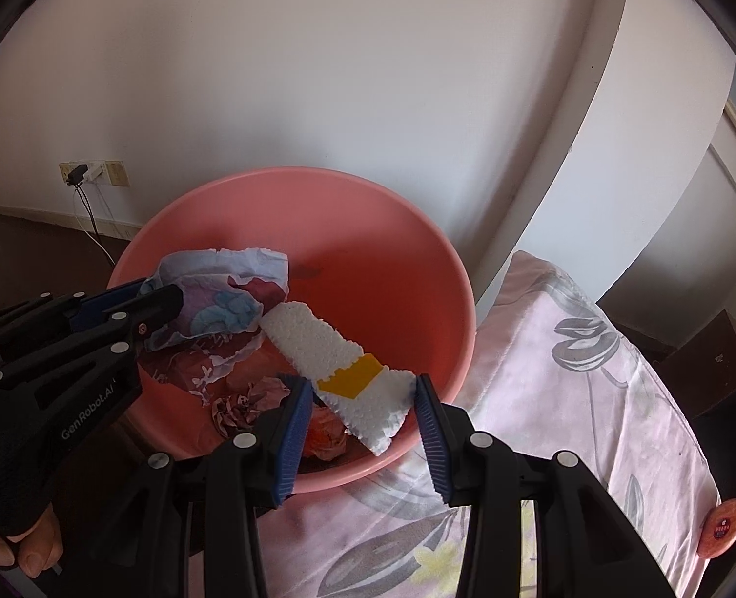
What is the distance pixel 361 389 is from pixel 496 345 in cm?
11.2

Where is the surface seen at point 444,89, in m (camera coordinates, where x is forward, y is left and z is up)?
(0.396, -0.128, 0.348)

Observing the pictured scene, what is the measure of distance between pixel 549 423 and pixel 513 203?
0.481 metres

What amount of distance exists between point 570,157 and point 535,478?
0.454m

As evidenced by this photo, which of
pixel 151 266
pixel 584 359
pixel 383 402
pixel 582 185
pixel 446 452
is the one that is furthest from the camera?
pixel 582 185

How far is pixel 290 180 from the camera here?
222 millimetres

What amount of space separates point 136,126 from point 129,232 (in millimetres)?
418

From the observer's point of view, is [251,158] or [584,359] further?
[251,158]

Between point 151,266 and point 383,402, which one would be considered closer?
point 383,402

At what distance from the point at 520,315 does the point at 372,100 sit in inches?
17.19

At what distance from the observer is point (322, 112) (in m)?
0.463

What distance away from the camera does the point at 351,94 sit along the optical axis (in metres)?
0.431

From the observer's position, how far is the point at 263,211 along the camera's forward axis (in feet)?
0.774

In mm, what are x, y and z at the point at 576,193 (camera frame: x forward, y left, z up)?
(375, -335, 171)

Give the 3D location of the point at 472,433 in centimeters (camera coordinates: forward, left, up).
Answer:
(7.8, -3.1, -3.9)

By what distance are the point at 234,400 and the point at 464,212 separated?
1.771 ft

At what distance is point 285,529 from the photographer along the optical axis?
0.103m

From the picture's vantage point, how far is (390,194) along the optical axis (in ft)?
0.702

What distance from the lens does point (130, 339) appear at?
85mm

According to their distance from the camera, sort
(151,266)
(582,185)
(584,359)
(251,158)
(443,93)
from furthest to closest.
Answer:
(251,158) → (443,93) → (582,185) → (584,359) → (151,266)

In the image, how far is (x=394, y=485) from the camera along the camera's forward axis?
12.3 centimetres

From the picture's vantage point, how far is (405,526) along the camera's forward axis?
11.5 cm

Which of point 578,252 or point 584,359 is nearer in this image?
point 584,359
